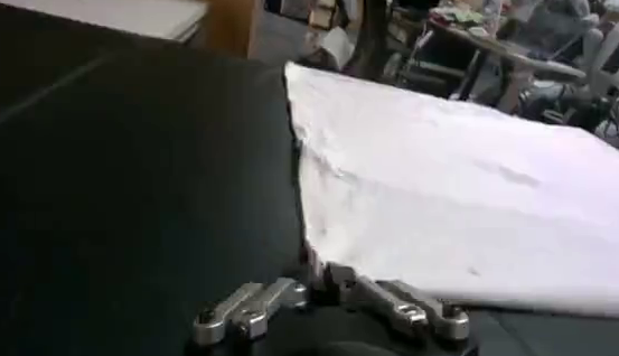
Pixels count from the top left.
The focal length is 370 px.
Looking through the camera, the spot at (x=104, y=167) is about 0.268 m away.
Measured point to point, the spot at (x=127, y=161) and the spot at (x=39, y=261) are 0.105 m apart.
Straight-line distance, the spot at (x=86, y=204) to the spot at (x=104, y=167): 0.042 m.
The camera is separated from the spot at (x=59, y=245) by 0.204 m.
Depth-wise, of the spot at (x=127, y=161) and the spot at (x=39, y=261), the nearer is the spot at (x=39, y=261).
From the viewpoint of this photo, the spot at (x=127, y=262) is 0.207 m away.
